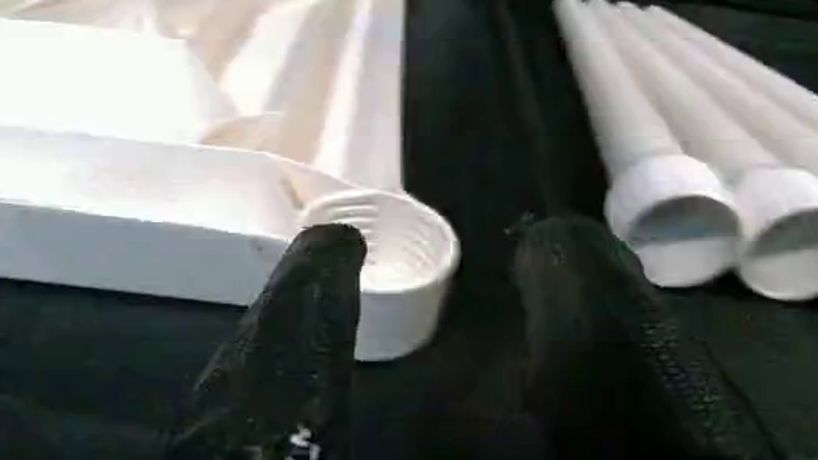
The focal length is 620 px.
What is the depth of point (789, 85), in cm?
41.8
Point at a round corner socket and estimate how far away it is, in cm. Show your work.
Pixel: (803, 241)
Opposite edges: (796, 169), (803, 298)
Span in pixels = sqrt((803 - 796)**2 + (298 - 169)**2) = 129 px
True span ~ 6.1 cm
Distance = focal length * true span / span in pixels = 620 * 6.1 / 129 = 29.3 cm
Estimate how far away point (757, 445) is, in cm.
6.5
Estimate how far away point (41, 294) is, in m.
0.240
